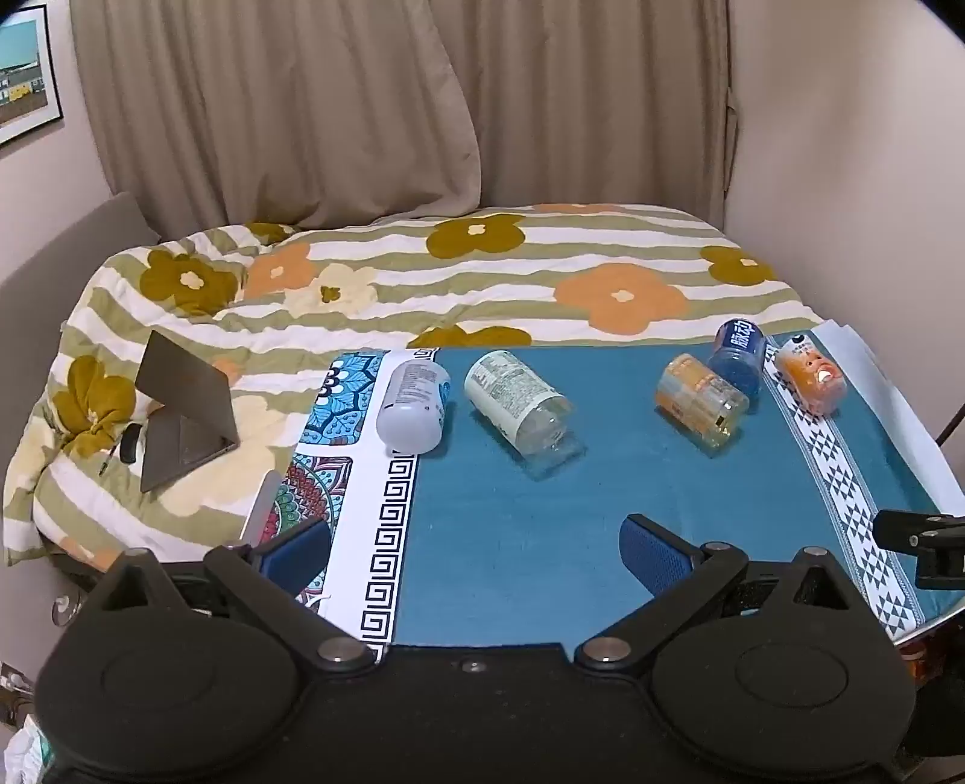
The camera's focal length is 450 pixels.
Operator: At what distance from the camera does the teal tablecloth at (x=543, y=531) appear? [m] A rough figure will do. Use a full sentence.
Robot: The range from the camera to the teal tablecloth at (x=543, y=531) is 0.36 metres.
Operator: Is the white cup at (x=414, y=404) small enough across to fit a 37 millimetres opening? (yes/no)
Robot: no
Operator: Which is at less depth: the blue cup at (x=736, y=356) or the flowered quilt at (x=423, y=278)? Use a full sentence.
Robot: Comparing the blue cup at (x=736, y=356) with the flowered quilt at (x=423, y=278), the nearer to the camera is the blue cup.
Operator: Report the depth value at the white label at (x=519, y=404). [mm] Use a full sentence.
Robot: The camera sees the white label at (x=519, y=404) at a depth of 381 millimetres.
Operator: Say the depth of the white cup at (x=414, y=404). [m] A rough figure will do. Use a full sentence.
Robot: In camera coordinates, the white cup at (x=414, y=404) has a depth of 0.39 metres.
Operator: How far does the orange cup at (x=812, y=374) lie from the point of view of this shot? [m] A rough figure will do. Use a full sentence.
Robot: The distance between the lens and the orange cup at (x=812, y=374) is 0.39 metres.
